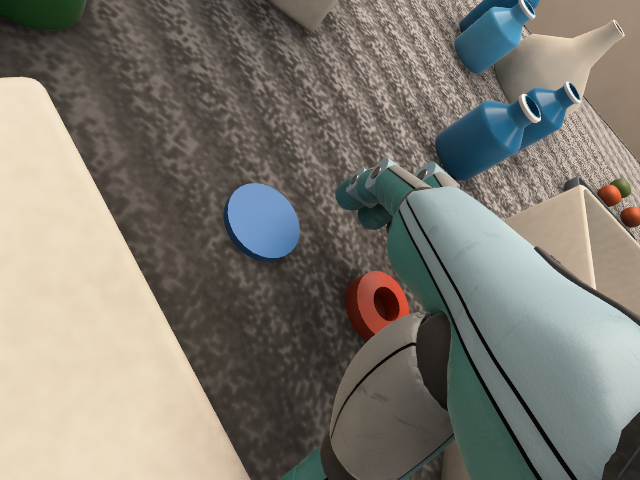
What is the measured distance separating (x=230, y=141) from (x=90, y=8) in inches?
3.60

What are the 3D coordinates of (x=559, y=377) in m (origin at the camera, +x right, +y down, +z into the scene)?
(0.038, 0.022, 0.070)

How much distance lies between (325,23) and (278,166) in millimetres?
157

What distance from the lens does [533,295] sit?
3.32 inches

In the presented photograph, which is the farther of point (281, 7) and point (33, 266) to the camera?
point (281, 7)

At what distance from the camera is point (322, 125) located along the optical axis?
0.953 feet

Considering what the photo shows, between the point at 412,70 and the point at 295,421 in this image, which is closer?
the point at 295,421

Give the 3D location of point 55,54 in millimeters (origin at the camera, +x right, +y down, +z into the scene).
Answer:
(-118, -83, 196)

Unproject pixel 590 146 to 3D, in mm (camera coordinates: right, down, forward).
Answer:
(402, -139, 652)

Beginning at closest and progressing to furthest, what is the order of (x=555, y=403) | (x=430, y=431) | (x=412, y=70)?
(x=555, y=403) → (x=430, y=431) → (x=412, y=70)

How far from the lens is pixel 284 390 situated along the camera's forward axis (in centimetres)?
20.0

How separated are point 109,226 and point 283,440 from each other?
12.2 cm

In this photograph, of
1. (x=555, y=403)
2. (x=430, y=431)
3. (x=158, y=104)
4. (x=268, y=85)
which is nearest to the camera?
(x=555, y=403)

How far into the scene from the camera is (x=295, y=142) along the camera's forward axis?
0.880 feet

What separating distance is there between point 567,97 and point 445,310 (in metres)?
0.406

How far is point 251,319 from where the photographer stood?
204mm

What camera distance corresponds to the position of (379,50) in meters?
0.376

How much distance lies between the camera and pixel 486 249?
102mm

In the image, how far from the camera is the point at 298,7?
30.4 cm

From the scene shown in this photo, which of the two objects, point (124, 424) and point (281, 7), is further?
point (281, 7)

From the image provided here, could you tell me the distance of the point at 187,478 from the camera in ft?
0.354

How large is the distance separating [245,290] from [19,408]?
11.8cm

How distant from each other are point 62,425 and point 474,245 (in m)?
0.102
